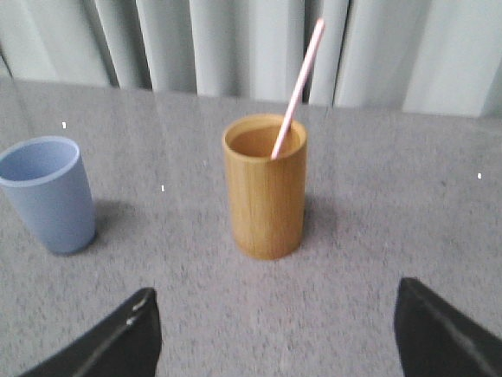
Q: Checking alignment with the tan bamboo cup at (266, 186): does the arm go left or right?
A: Left
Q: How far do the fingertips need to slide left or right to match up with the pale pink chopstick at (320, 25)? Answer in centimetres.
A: 3.7 cm to the right
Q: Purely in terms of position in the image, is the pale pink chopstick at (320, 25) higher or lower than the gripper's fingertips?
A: Higher
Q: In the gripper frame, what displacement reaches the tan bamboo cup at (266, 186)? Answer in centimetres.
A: 1.2 cm to the left, 5.5 cm down, 26.7 cm forward
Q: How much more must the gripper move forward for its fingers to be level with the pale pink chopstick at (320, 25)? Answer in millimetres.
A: 329 mm
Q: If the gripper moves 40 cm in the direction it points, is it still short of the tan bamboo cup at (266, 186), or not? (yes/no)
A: No
